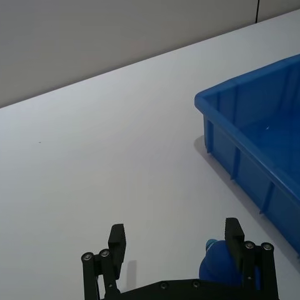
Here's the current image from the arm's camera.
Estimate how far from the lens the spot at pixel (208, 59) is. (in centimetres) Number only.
44.3
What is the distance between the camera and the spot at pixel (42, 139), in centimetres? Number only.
34.1
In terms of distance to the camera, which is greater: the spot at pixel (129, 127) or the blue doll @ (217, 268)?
spot at pixel (129, 127)
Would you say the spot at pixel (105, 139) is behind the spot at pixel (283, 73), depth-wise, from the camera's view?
Yes
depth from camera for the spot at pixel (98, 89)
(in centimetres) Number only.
41.6
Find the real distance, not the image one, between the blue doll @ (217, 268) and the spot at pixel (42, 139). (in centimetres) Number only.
27.8
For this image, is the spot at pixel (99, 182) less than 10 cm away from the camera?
No
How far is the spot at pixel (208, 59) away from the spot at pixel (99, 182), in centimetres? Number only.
30.8
